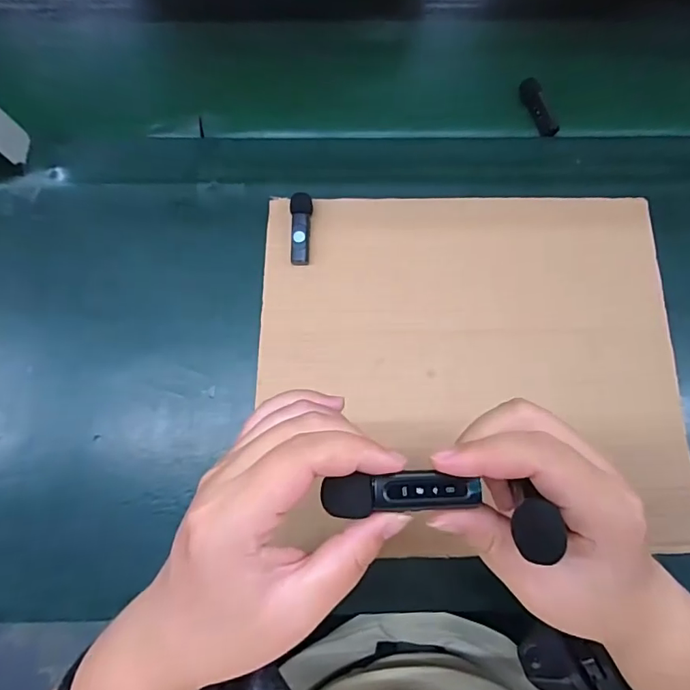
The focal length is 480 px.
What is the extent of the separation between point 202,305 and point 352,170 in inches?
7.51

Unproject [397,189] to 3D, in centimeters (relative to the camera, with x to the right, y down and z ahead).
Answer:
(5.4, -15.7, 46.5)

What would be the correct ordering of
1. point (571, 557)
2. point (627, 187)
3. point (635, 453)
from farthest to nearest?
point (627, 187) → point (635, 453) → point (571, 557)

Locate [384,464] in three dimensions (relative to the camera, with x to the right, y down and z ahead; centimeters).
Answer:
(1.7, 4.8, 19.9)

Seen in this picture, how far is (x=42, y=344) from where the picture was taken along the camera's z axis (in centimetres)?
43.5

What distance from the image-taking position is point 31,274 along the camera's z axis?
1.468 feet

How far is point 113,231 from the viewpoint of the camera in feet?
1.47

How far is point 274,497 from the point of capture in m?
0.18

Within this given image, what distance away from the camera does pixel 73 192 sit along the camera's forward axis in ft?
1.50

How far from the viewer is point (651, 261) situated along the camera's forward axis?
39.8cm

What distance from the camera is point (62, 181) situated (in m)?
0.46

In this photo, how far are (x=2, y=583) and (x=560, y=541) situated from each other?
41.7 centimetres

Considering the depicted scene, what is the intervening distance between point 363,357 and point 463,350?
0.284ft

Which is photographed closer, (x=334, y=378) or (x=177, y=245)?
(x=334, y=378)

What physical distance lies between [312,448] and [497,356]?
262mm

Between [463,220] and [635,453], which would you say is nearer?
[635,453]

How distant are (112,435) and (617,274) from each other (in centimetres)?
45.2

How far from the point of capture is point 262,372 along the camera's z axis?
1.349 ft

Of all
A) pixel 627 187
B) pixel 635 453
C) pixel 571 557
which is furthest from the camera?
pixel 627 187

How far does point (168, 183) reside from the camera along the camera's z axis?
45.4 centimetres

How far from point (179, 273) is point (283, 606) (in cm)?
31.5

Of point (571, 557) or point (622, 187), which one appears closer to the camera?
point (571, 557)

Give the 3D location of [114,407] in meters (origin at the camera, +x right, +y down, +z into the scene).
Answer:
(-0.186, 0.049, 0.421)
